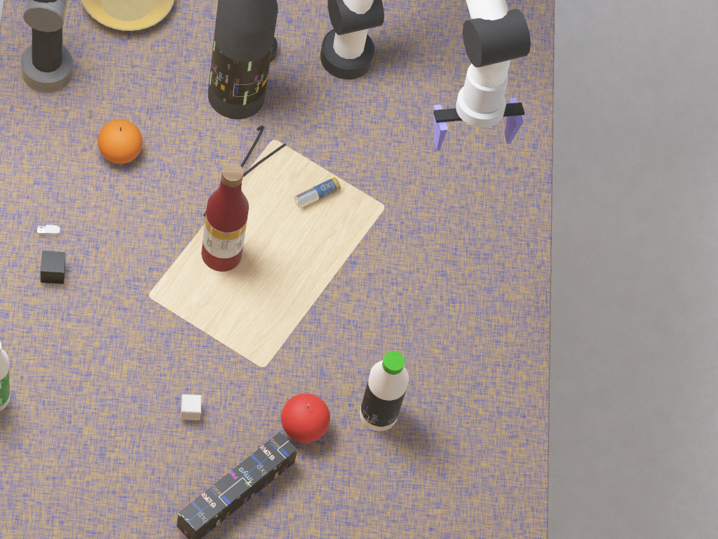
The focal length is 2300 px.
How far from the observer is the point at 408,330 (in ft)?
11.058

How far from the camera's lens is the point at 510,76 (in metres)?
3.614

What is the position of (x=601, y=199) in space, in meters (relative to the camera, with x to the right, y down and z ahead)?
(0.473, -0.136, 4.480)

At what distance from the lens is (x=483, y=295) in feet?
11.204

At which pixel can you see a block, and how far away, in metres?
[52, 267], 3.313 metres

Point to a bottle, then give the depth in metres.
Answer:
(226, 222), 3.258 metres

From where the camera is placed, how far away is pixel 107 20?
355.8cm

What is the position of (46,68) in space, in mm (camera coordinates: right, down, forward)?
(-470, -303, 3464)

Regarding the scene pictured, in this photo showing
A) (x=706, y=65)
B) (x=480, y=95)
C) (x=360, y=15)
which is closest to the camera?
(x=480, y=95)

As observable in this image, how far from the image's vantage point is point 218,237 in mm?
3297

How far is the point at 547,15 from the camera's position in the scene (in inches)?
144.90

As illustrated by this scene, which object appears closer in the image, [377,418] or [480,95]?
[480,95]

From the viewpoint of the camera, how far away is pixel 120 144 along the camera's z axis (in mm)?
3402

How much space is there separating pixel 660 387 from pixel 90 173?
4.391 ft

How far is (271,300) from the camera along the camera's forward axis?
3367mm

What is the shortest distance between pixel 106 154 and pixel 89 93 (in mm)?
138

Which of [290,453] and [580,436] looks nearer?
[290,453]

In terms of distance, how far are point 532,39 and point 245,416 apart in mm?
816

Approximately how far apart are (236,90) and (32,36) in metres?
0.312
